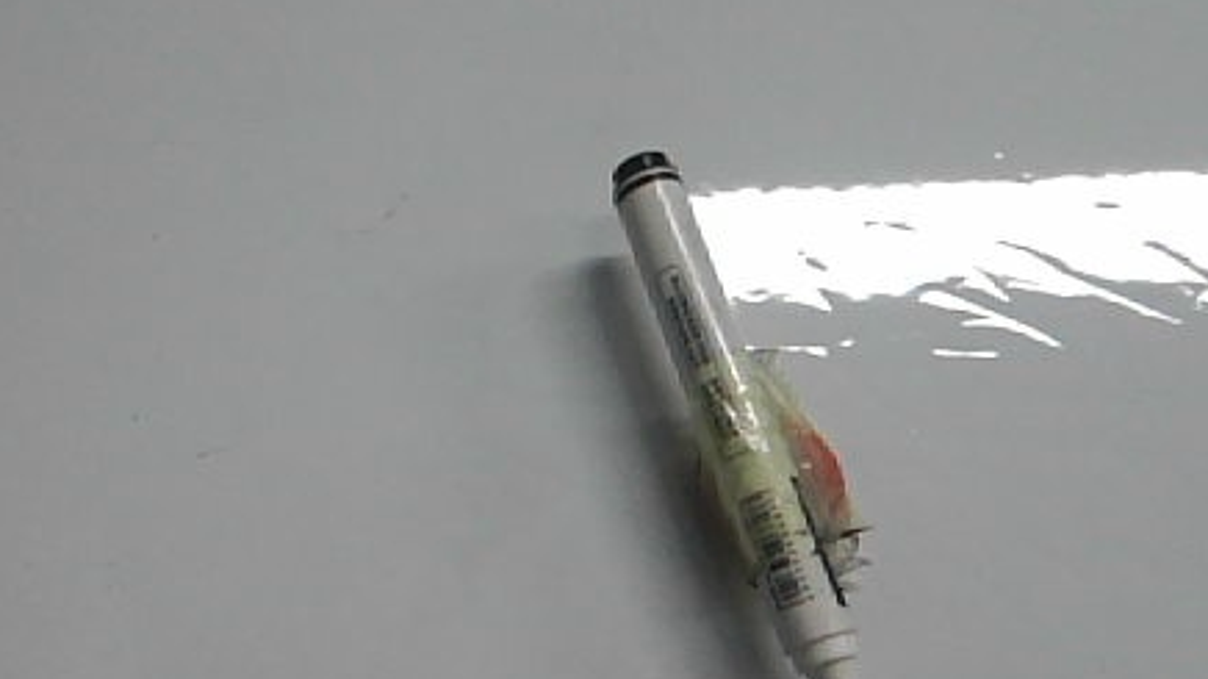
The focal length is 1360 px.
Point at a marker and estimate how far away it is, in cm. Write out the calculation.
Pixel: (763, 486)
Edge pixels: (633, 156), (855, 664)
Apparent size = √((855 − 633)² + (664 − 156)²) = 554 px
Physical size ≈ 11.5 cm
Distance = focal length × physical size / apparent size = 1360 × 11.5 / 554 = 28.2 cm
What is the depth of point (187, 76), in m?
0.33
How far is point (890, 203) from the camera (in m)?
0.32
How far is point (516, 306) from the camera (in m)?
0.31
